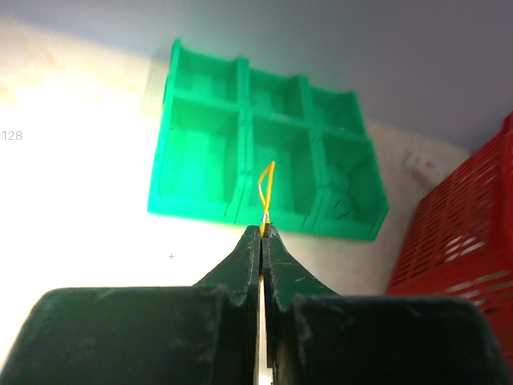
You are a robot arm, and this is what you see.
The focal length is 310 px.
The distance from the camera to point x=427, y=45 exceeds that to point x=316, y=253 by 9.4cm.
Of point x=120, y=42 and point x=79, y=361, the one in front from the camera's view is point x=79, y=361.
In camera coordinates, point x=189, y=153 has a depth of 50.8cm.
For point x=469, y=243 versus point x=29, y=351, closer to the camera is point x=29, y=351.
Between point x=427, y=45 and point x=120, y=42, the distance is 58.3cm.
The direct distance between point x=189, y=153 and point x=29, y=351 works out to 49.3cm.
